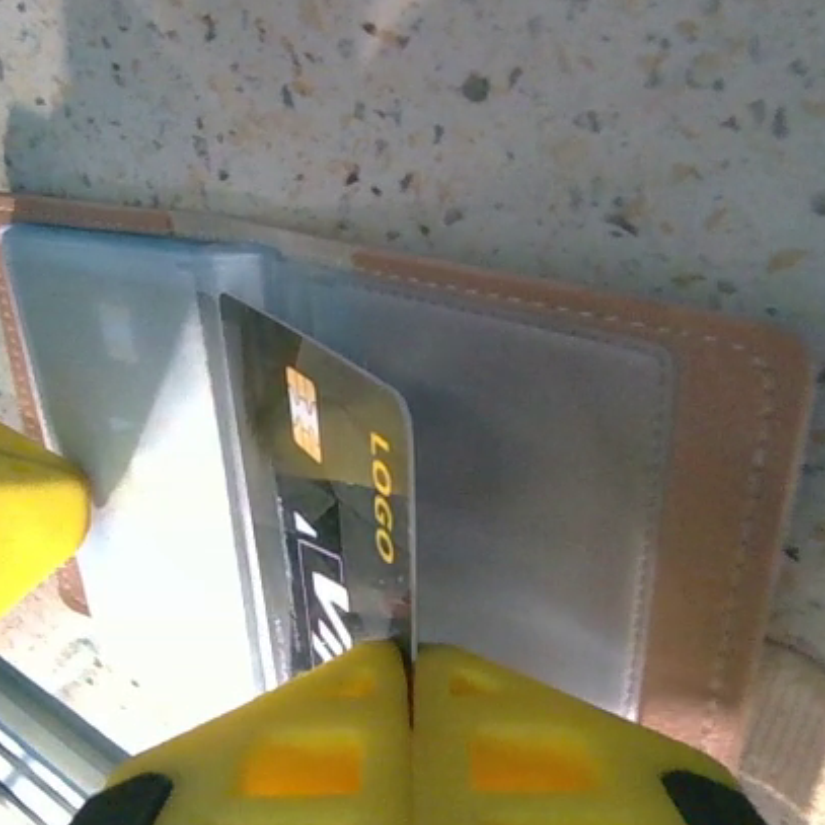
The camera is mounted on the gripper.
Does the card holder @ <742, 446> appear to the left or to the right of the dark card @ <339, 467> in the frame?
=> right
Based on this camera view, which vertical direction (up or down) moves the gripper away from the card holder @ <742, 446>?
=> down
